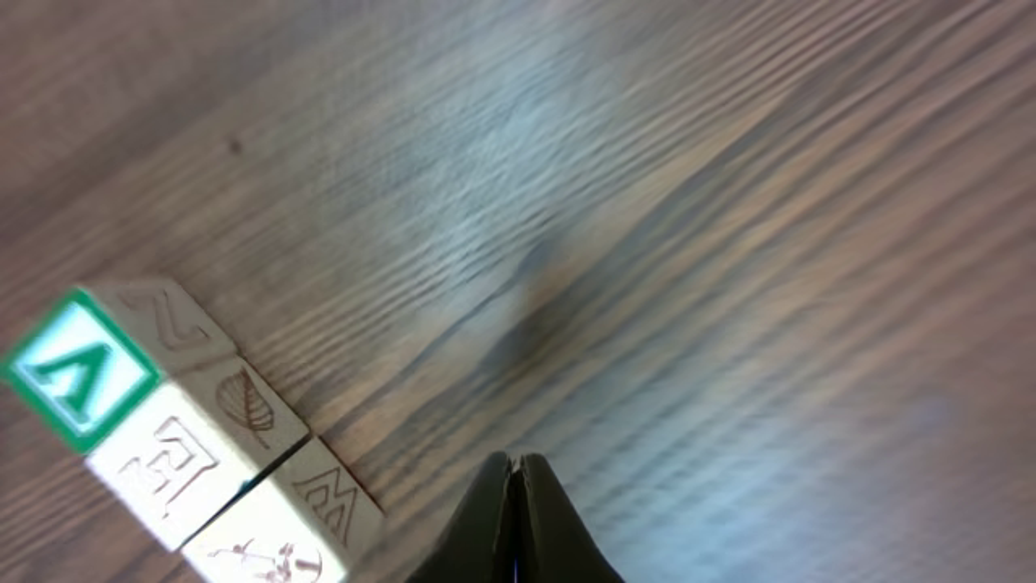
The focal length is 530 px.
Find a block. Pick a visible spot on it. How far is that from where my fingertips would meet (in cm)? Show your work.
Where the fingertips would meet: at (512, 482), depth ≈ 9.5 cm
Block: at (214, 426), depth ≈ 12.1 cm
Ahead = object depth − fingertip depth = 12.1 − 9.5 = 2.6 cm
Right of the fingertips ≈ -6.9 cm
Down from the fingertips ≈ -0.3 cm
Distance = √(ahead² + right² + down²) = √(2.6² + (-6.9)² + (-0.3)²) = 7.4 cm
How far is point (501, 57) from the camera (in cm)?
13.9
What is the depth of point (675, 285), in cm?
14.2
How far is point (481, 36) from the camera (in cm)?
13.9
